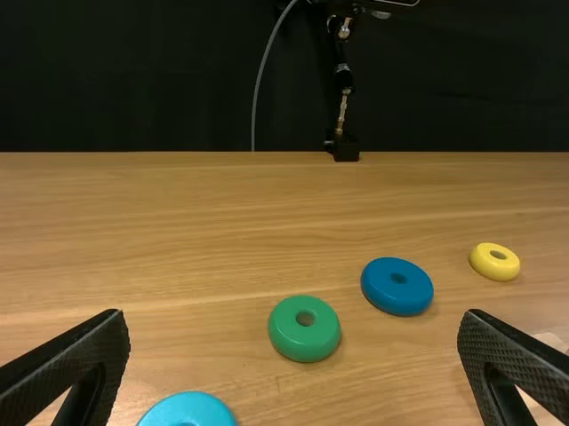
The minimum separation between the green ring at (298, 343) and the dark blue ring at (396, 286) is 0.049 metres.
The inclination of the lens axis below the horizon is 31 degrees.
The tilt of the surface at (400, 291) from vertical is 89 degrees.
